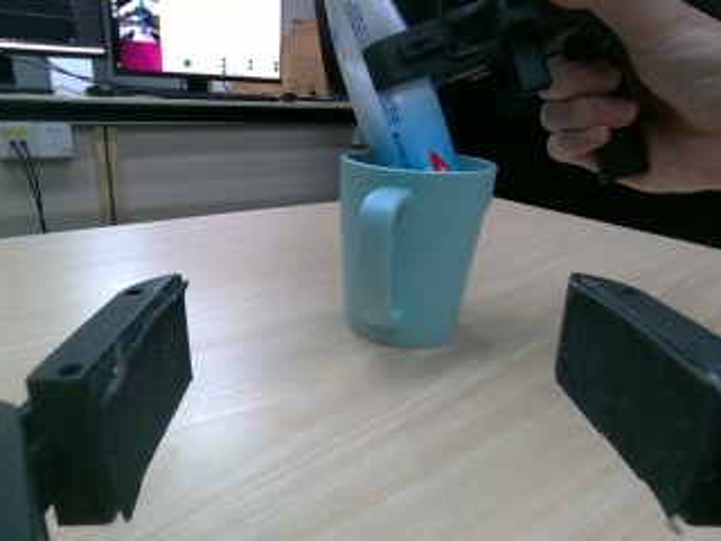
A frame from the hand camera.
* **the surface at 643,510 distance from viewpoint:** 0.180 metres.
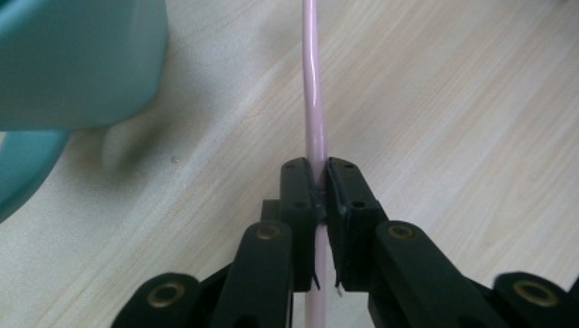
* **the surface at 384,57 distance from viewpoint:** 0.163 metres.
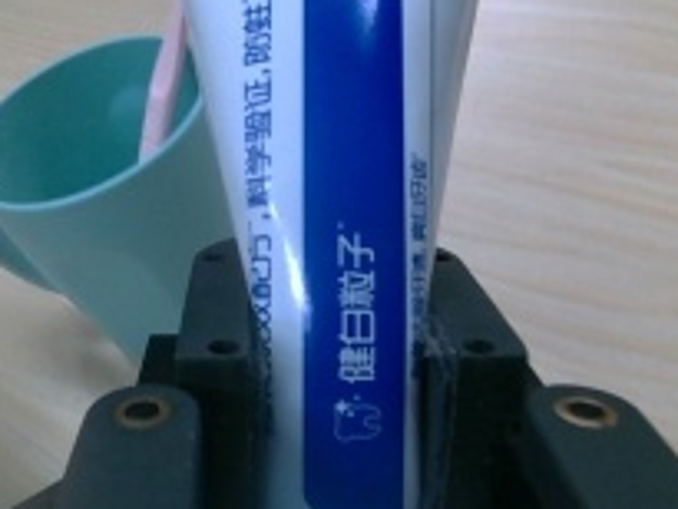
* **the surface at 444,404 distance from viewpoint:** 0.078 metres.
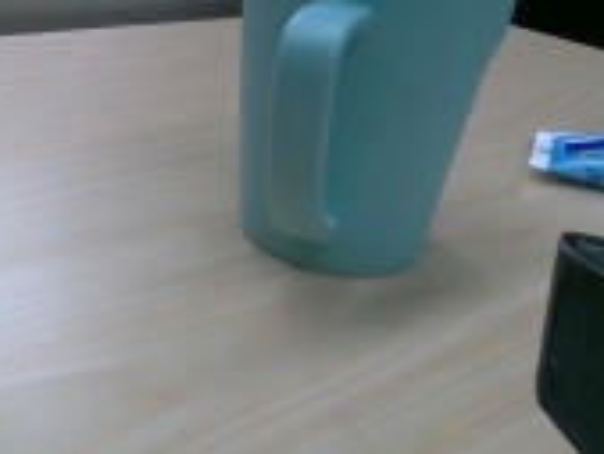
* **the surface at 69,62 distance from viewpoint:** 0.450 metres.
